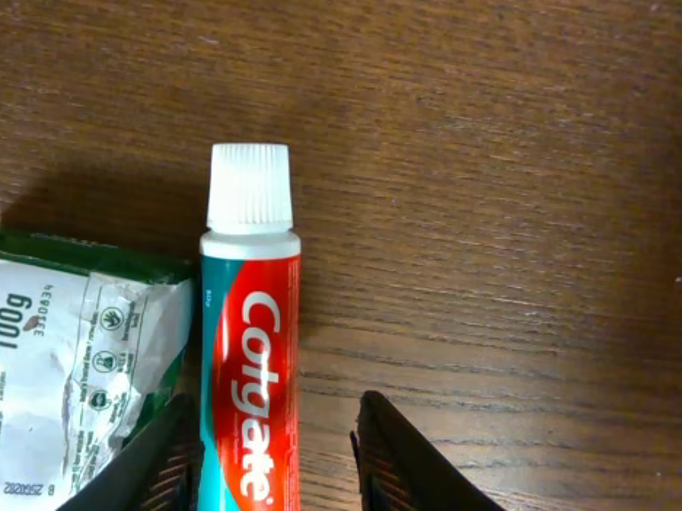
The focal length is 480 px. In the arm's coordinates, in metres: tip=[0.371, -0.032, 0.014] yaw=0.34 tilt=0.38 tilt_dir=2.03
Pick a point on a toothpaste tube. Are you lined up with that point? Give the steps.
Toothpaste tube: pixel (249, 243)
Spot straight below the gripper: (278, 417)
Offset right in the image ≈ -0.006 m
Offset up in the image ≈ 0.035 m
Image right, in the arm's axes = (cos(yaw), sin(yaw)) = (cos(0.34), sin(0.34)) = (0.943, 0.333)
Image up, in the arm's axes = (-sin(yaw), cos(yaw)) = (-0.333, 0.943)
Move = offset right × image right + offset up × image up = -0.006 × (0.943, 0.333) + 0.035 × (-0.333, 0.943) = (-0.017, 0.031) m
Goal = tip + move = (0.371, -0.032) + (-0.017, 0.031) = (0.354, -0.001) m
Length of the move = √((-0.017)² + 0.031²) = 0.035 m
Lined up (within 0.02 m)? 0.035 ≥ 0.02, so no
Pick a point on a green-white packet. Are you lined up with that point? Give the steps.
Green-white packet: pixel (45, 316)
Spot straight below the gripper: (278, 417)
Offset right in the image ≈ -0.043 m
Offset up in the image ≈ 0.022 m
Image right, in the arm's axes = (cos(yaw), sin(yaw)) = (cos(0.34), sin(0.34)) = (0.943, 0.333)
Image up, in the arm's axes = (-sin(yaw), cos(yaw)) = (-0.333, 0.943)
Move = offset right × image right + offset up × image up = -0.043 × (0.943, 0.333) + 0.022 × (-0.333, 0.943) = (-0.048, 0.006) m
Goal = tip + move = (0.371, -0.032) + (-0.048, 0.006) = (0.323, -0.026) m
Length of the move = √((-0.048)² + 0.006²) = 0.048 m
Lined up (within 0.02 m)? 0.048 ≥ 0.02, so no
